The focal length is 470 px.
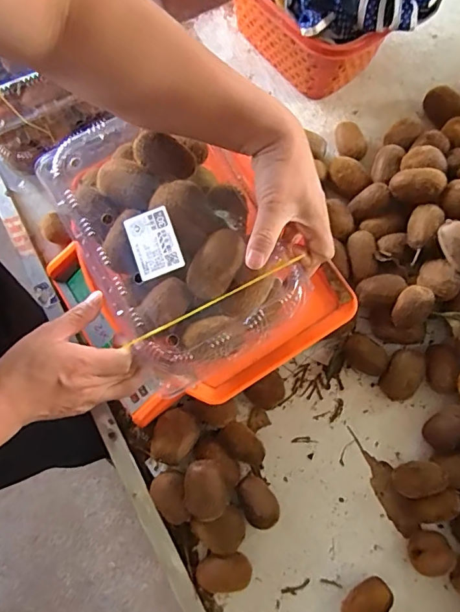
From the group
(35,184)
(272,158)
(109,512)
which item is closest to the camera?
(272,158)

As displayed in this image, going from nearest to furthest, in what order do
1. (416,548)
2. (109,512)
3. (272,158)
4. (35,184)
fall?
(272,158) → (416,548) → (35,184) → (109,512)

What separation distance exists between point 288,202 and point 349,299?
0.149 m

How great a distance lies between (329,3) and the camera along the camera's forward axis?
0.550 meters

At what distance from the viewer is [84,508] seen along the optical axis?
1263 mm

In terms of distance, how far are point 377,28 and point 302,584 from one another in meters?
0.663

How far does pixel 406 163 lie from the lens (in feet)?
1.934

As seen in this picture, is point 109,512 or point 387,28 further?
point 109,512

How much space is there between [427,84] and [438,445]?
1.665 ft

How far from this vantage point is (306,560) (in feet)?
1.787

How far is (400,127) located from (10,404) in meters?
0.581

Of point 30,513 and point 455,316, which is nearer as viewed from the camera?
point 455,316

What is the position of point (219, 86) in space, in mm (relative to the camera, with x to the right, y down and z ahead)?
(-9, -182, 385)

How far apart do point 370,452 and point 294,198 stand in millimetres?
344

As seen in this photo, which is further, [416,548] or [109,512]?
[109,512]

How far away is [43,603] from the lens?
1.219 metres

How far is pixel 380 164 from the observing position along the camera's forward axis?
2.040ft

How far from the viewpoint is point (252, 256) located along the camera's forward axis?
1.291 feet

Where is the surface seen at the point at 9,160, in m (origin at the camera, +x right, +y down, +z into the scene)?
(-0.277, -0.184, 0.585)

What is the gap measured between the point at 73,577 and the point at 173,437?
958 mm

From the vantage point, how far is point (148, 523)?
0.529 meters

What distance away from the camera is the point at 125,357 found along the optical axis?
0.408m

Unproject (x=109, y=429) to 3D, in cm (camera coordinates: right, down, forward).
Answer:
(-14.3, 14.8, 55.5)
